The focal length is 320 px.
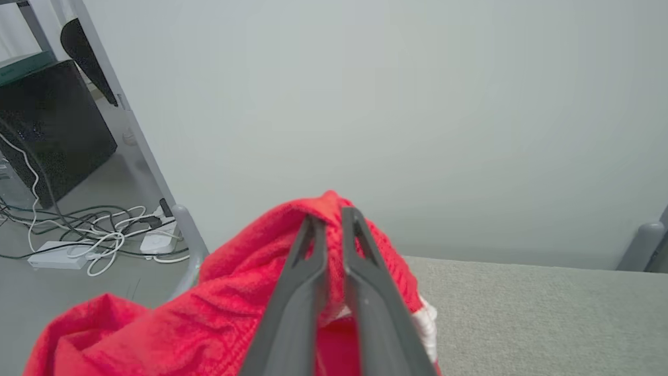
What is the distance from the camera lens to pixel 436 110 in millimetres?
501

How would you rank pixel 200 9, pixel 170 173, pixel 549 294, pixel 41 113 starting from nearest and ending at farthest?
pixel 549 294 → pixel 200 9 → pixel 170 173 → pixel 41 113

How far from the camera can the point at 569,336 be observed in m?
0.271

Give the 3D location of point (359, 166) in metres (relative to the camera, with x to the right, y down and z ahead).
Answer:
(0.046, -0.038, 0.584)

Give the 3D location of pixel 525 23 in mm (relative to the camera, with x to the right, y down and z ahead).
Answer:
(253, -217, 416)

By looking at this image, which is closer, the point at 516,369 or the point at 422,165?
the point at 516,369

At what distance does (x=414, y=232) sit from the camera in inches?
25.23

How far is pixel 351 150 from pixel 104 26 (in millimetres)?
456

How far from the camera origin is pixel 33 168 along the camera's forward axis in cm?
112.7

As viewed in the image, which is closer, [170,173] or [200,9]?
[200,9]

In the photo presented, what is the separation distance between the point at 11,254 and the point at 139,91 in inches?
38.30

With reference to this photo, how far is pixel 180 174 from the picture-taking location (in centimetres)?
68.0

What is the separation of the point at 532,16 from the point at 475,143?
0.189 metres

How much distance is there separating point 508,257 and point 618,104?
321 mm

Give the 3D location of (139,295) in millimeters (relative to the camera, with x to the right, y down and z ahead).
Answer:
(-515, 285, 852)

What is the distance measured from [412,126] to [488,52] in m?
0.148

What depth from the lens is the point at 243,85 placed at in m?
0.542

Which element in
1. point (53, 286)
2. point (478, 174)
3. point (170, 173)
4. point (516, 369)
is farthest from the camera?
point (53, 286)

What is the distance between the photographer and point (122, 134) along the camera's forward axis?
1.591 metres

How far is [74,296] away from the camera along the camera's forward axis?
0.883 meters

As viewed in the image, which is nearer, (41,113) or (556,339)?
(556,339)

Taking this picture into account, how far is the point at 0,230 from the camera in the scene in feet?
3.896

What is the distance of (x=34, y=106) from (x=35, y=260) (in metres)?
0.563
